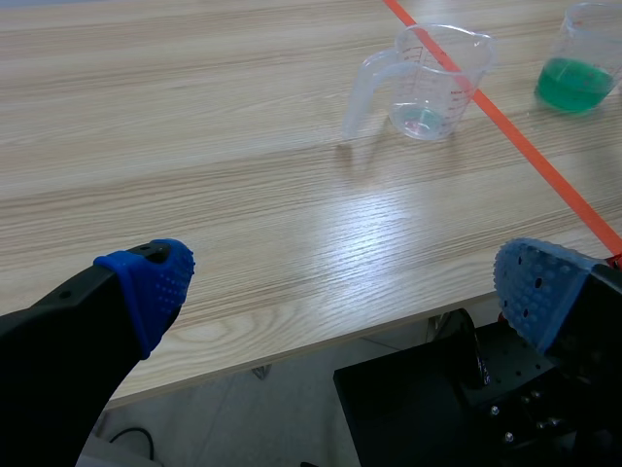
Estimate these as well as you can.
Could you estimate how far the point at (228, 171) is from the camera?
365mm
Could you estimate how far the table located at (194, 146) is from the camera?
383mm
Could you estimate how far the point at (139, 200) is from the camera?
339mm
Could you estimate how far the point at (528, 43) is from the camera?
538mm
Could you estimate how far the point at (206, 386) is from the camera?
909mm
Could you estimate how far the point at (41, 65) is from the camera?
456mm
